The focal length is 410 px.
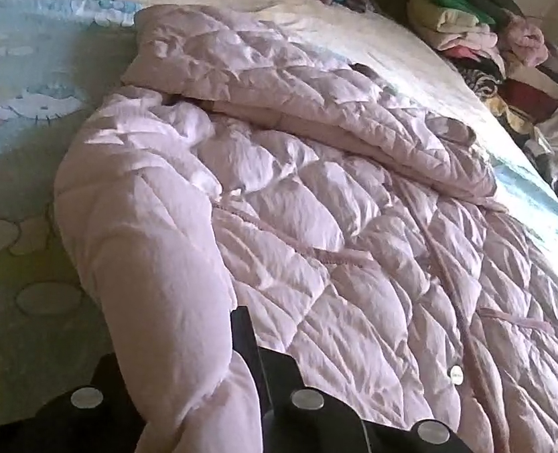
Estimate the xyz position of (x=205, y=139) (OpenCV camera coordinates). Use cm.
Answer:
(-5.5, -6.6, 30.6)

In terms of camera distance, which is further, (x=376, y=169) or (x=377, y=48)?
(x=377, y=48)

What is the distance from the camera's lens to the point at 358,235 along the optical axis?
29.8 centimetres

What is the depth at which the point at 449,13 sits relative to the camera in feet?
5.18

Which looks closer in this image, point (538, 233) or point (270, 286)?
point (270, 286)

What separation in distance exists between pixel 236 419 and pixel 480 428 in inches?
9.01

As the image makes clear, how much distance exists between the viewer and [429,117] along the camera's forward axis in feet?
1.66

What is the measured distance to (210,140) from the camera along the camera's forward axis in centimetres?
30.8

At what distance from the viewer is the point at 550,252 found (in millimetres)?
576

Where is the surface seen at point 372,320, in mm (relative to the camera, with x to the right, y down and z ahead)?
(55, 53, 229)

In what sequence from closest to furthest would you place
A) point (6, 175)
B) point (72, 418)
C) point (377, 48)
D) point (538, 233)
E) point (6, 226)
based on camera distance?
point (72, 418) → point (6, 226) → point (6, 175) → point (538, 233) → point (377, 48)

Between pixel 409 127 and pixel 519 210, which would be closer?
pixel 409 127

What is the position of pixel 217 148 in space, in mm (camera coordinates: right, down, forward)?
(-44, -57, 295)

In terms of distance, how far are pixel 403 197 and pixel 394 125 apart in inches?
2.81

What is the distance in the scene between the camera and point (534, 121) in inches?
67.87

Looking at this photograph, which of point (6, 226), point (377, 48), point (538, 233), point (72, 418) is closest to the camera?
point (72, 418)

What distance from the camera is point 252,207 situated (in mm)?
261

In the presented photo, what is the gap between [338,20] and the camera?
1.15 m

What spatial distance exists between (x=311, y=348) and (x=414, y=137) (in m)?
0.29

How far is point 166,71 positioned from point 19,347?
25.6cm

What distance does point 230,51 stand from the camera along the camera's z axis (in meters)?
0.36

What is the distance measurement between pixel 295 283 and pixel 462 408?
0.14 meters

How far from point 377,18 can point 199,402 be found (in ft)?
5.94
